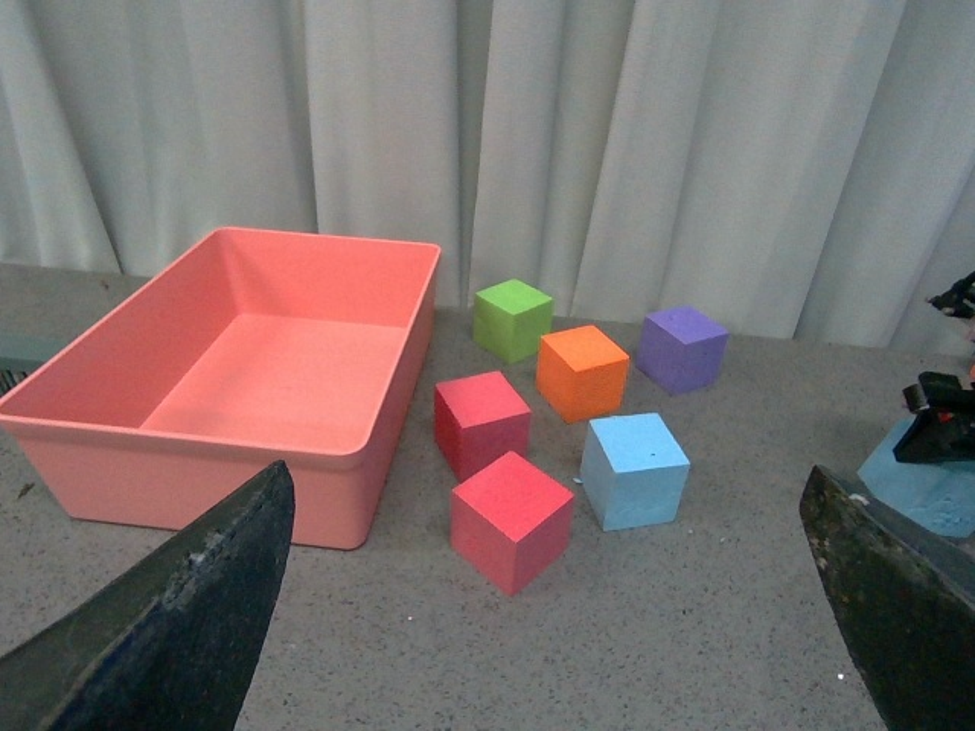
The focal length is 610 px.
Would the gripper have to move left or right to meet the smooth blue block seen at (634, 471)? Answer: right
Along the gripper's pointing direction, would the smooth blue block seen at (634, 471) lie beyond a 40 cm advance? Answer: no
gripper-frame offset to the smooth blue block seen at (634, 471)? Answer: 9.4 cm to the right, 20.5 cm down and 25.6 cm forward
